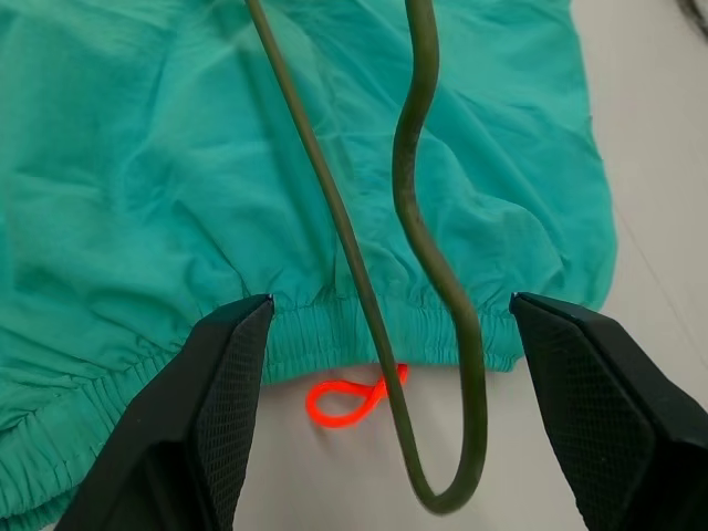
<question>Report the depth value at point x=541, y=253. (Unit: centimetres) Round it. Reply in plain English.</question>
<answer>The range from the camera to point x=541, y=253 is 22 centimetres.</answer>
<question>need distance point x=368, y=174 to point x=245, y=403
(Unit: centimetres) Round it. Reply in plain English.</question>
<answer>The direct distance between point x=368, y=174 and point x=245, y=403 works out to 14 centimetres.</answer>
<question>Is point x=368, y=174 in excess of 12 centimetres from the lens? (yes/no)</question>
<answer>yes</answer>
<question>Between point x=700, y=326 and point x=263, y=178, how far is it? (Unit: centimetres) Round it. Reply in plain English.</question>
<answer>The distance of point x=263, y=178 from point x=700, y=326 is about 32 centimetres.</answer>
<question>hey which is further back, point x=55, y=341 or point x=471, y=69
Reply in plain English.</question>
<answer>From the camera's viewpoint, the farther of point x=55, y=341 and point x=471, y=69 is point x=471, y=69.</answer>
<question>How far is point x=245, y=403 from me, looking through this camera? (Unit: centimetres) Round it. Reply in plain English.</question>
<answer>The scene depth at point x=245, y=403 is 8 centimetres.</answer>
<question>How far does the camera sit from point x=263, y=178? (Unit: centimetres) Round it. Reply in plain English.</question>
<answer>Point x=263, y=178 sits 17 centimetres from the camera.</answer>
